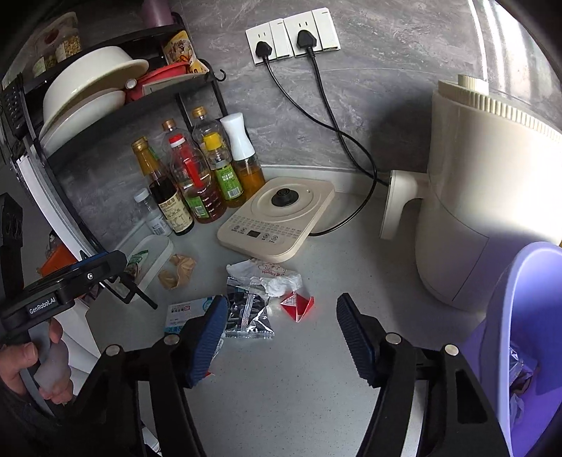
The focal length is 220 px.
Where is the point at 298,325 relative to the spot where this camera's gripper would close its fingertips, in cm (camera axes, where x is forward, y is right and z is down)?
(14.1, 2.1, 7.5)

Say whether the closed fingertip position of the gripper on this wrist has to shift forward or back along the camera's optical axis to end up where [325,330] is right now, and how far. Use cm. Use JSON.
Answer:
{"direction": "forward", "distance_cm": 12.7}

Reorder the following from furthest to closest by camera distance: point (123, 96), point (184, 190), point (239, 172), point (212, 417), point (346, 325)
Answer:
point (239, 172) > point (184, 190) > point (123, 96) > point (212, 417) > point (346, 325)

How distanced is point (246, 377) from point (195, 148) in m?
0.436

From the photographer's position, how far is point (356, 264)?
317 millimetres

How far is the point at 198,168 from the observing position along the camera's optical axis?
418 mm

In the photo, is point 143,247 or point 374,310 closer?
point 374,310

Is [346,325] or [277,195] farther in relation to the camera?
[277,195]

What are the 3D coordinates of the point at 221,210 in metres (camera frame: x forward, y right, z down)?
(0.499, -0.141, -0.073)

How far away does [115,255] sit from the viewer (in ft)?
0.483

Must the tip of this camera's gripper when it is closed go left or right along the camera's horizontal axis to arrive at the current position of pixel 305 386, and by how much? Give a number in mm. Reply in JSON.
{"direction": "right", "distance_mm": 27}

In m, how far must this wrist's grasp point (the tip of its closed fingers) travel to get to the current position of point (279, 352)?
0.159

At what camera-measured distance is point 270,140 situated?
18.37 inches

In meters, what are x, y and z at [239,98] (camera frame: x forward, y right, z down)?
(0.412, -0.096, -0.327)

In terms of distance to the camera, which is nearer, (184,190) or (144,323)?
(144,323)

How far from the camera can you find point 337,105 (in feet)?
1.100

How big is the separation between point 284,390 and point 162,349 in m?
0.204

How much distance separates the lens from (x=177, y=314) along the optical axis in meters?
0.296

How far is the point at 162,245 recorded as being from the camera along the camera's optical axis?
44.9cm

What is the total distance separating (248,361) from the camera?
0.247 m

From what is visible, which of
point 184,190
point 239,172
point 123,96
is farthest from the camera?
point 239,172

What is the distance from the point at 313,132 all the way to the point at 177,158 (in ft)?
0.948

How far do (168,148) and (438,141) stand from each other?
537 millimetres

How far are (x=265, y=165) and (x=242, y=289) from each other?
362 millimetres

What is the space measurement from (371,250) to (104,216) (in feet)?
1.902

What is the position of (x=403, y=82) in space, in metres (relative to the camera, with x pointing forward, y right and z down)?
(0.240, 0.202, -0.262)

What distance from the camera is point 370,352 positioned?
69 millimetres
